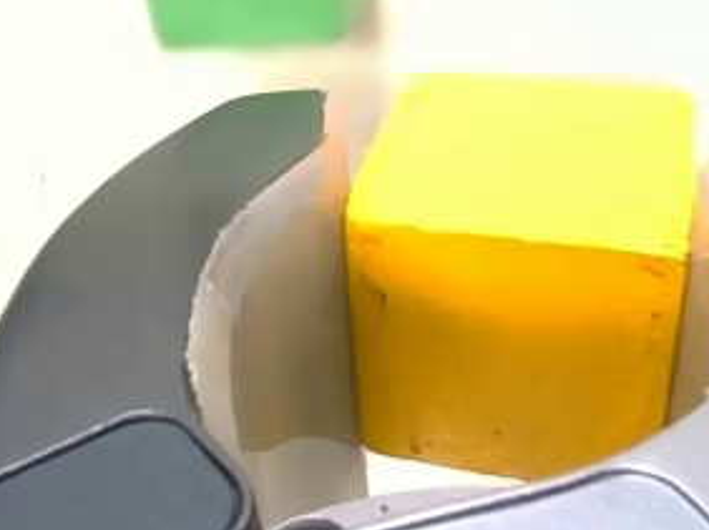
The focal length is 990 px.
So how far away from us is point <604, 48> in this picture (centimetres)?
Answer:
About 22.5 cm.
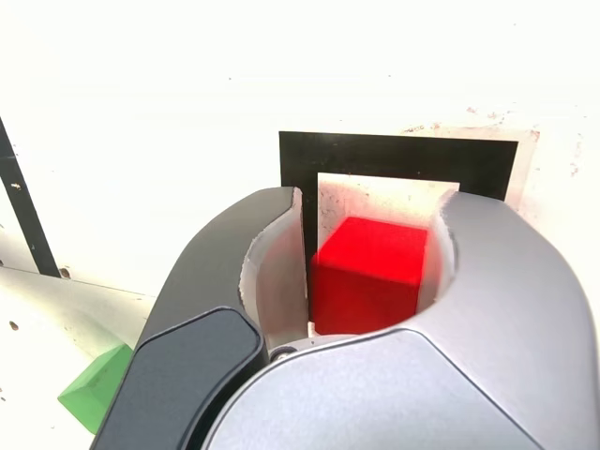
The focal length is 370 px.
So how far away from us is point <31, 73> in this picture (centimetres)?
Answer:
About 19.1 cm.
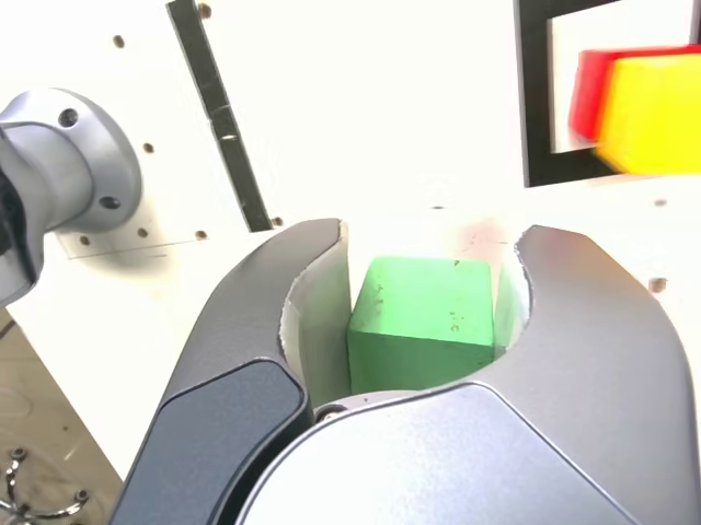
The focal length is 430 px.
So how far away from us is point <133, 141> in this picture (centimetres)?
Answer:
About 29.8 cm.
